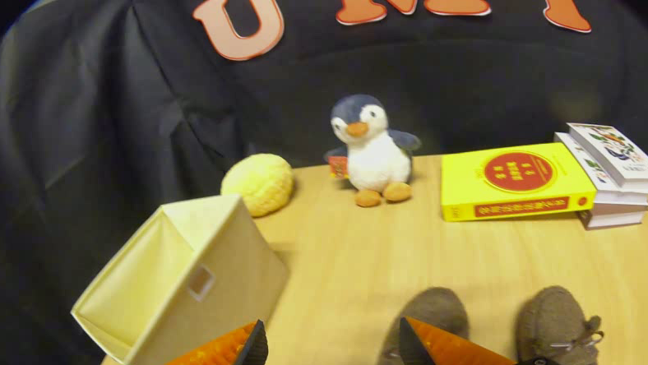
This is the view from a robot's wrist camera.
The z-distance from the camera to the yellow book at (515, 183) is 0.347 metres.
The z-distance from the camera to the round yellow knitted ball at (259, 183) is 0.530 metres.
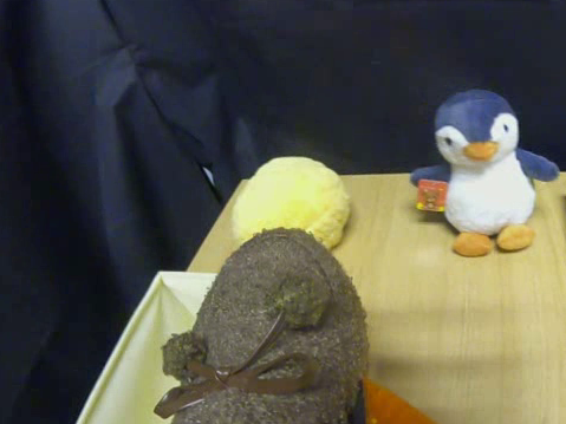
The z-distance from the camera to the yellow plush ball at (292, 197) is 0.480 metres.
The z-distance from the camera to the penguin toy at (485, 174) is 0.404 metres.
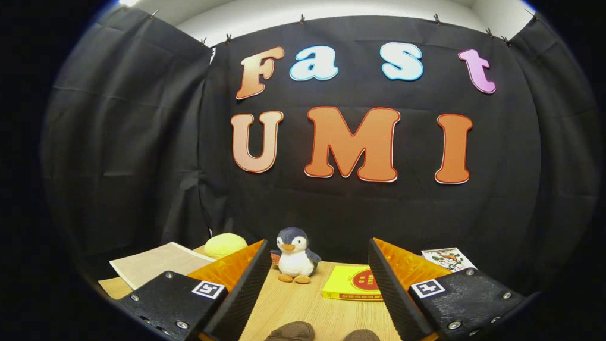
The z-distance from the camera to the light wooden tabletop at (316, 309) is 0.399 metres.
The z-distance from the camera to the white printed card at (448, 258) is 0.441 metres.
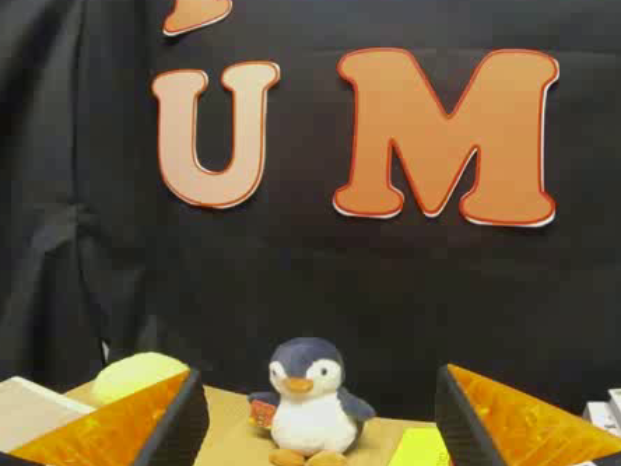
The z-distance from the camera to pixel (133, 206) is 1.034 metres.
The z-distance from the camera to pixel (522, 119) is 0.632 metres.
